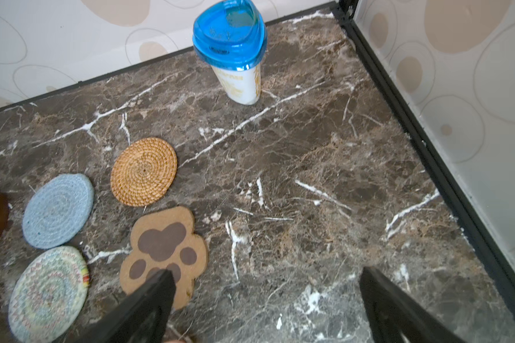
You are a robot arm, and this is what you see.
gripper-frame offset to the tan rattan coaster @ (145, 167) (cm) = left by 19.5, down by 4.9 and forward by 21.2
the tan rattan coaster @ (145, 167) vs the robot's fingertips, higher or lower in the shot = higher
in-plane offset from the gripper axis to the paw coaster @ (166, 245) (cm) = left by 13.8 and down by 11.9
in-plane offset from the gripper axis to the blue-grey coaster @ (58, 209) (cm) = left by 31.9 and down by 9.7
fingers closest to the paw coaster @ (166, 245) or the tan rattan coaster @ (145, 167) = paw coaster
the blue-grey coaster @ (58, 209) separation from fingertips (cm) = 37.6
